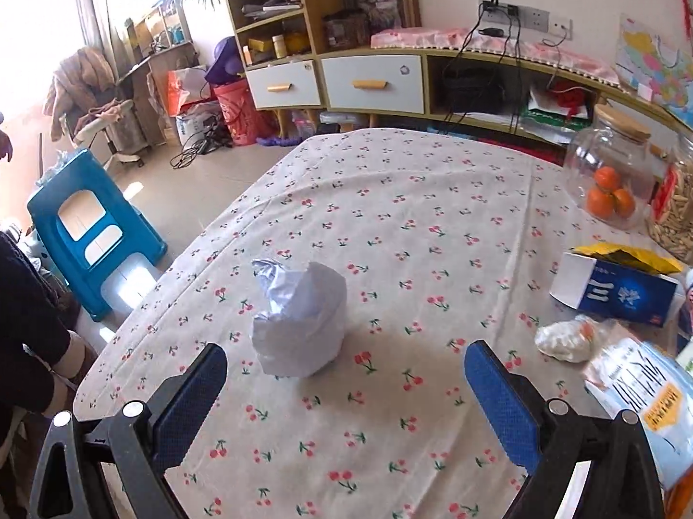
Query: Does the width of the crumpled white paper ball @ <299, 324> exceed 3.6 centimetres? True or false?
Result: True.
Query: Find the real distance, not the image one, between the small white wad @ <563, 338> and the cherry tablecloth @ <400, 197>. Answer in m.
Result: 0.234 metres.
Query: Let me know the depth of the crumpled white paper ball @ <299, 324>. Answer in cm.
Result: 17.1 centimetres.
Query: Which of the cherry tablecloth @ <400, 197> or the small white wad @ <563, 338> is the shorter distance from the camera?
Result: The small white wad.
